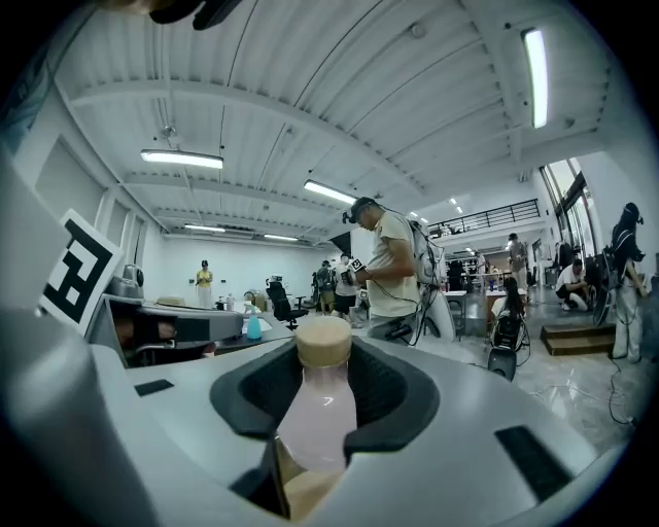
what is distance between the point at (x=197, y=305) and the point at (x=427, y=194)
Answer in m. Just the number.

7.14

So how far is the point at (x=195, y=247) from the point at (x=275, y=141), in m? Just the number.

4.61

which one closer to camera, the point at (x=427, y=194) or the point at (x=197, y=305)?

point at (x=427, y=194)

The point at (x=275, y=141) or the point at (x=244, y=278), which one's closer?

point at (x=275, y=141)

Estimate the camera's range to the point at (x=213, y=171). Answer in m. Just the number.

2.06

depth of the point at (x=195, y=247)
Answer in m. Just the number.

4.22

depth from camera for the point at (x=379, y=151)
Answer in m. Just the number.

1.89

